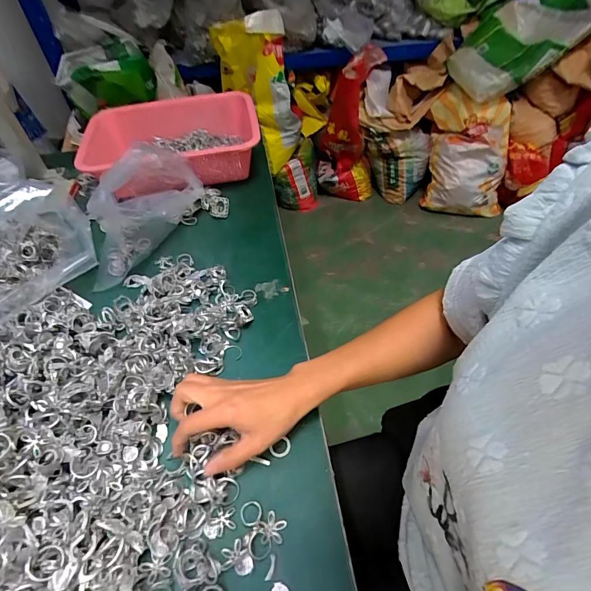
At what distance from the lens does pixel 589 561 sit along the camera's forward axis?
0.164 meters

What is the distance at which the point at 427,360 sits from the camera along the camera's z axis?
40.7 cm

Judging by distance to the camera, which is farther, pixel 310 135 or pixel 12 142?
pixel 310 135

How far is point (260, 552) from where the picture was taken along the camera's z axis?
1.036ft

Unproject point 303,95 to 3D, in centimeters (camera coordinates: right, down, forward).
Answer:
(3.5, -93.1, 176.3)

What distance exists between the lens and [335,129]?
1.606m

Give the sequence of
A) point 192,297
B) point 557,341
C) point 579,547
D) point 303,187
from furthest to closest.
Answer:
1. point 303,187
2. point 192,297
3. point 557,341
4. point 579,547

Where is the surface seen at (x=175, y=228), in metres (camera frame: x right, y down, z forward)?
(-0.200, -0.111, 0.624)

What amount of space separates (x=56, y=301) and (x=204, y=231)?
22.9 centimetres

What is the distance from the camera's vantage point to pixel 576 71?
4.708ft

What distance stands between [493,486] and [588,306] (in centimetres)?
11.0

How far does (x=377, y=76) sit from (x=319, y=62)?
270mm

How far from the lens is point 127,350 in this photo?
0.445 meters

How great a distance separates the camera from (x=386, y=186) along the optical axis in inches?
73.70

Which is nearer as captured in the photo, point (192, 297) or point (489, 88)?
point (192, 297)

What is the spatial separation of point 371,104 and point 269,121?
0.507 metres

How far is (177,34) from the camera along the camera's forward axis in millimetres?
1606

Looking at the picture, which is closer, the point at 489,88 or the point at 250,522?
the point at 250,522

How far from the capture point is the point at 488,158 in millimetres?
1667

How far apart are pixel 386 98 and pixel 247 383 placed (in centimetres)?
186.0

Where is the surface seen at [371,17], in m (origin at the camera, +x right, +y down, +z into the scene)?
(0.338, -1.238, 1.690)

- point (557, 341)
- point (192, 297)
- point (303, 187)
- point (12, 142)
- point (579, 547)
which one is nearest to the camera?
point (579, 547)

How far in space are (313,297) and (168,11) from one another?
128.2 centimetres
